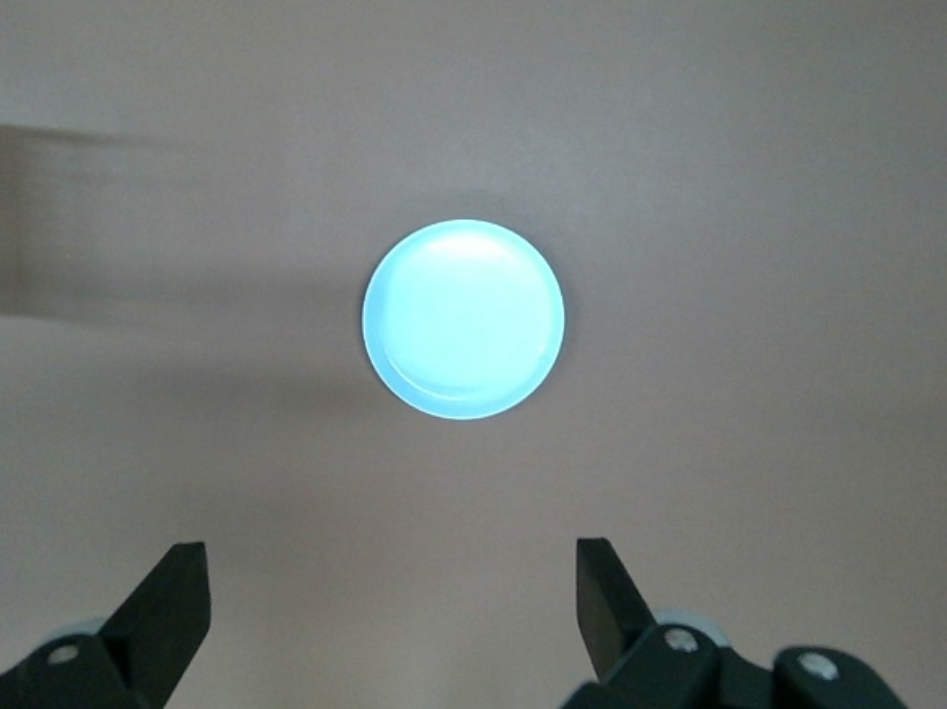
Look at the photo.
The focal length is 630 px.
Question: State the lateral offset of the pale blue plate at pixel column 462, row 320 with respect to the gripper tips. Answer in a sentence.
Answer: Compared with the fingertips, the pale blue plate at pixel column 462, row 320 sits off to the side by 1.7 inches right.

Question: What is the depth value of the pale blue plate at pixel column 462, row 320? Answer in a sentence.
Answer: The z-distance from the camera to the pale blue plate at pixel column 462, row 320 is 23.3 inches.

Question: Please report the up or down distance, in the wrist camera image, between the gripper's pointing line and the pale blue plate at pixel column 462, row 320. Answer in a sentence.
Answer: In end-effector coordinates, the vertical delta from the gripper's pointing axis to the pale blue plate at pixel column 462, row 320 is 0.5 inches up.

